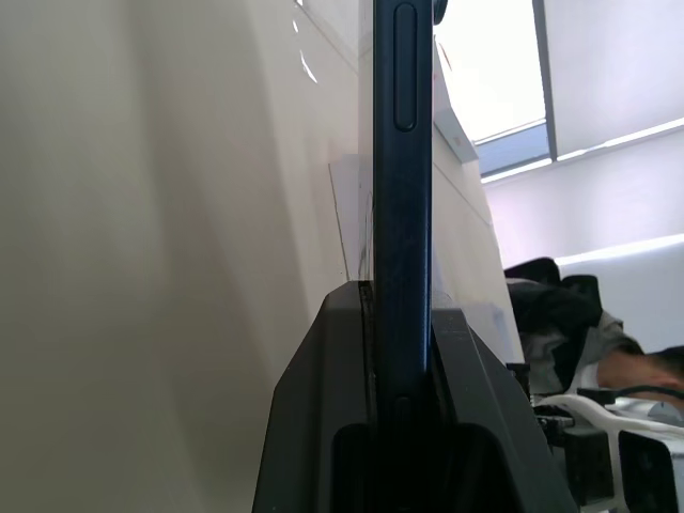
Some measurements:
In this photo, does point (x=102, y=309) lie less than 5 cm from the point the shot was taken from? no
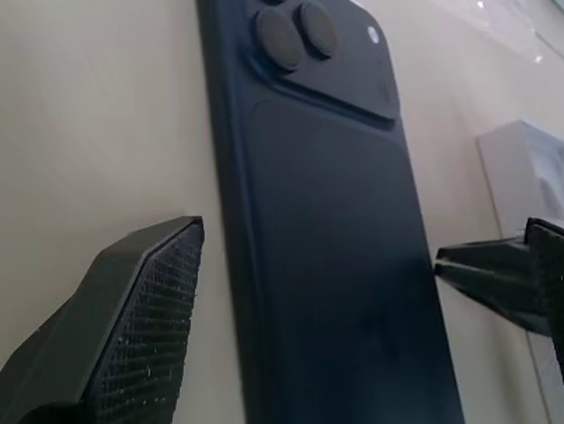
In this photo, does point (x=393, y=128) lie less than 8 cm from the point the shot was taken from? no
